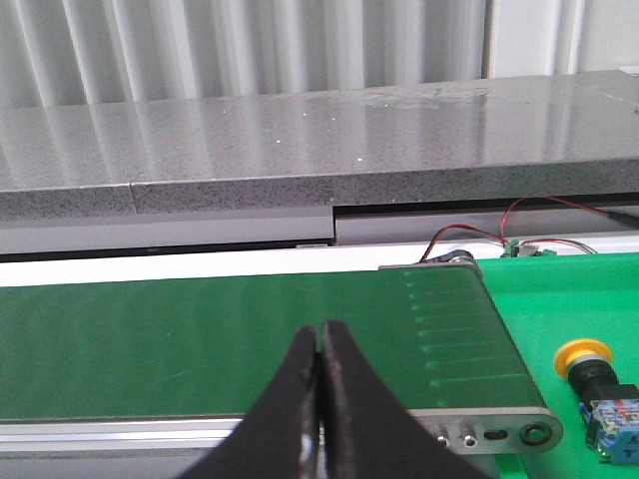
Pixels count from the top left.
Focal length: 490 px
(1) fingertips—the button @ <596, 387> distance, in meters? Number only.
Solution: 0.28
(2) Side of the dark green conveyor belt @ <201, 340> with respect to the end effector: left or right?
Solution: left
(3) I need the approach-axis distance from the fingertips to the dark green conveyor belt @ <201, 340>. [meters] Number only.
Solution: 0.18
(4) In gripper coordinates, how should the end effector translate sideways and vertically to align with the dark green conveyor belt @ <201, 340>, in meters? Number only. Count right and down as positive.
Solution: (-0.08, 0.11)
